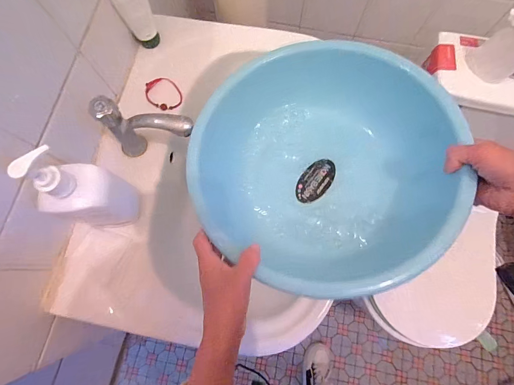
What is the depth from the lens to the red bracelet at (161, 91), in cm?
50.0
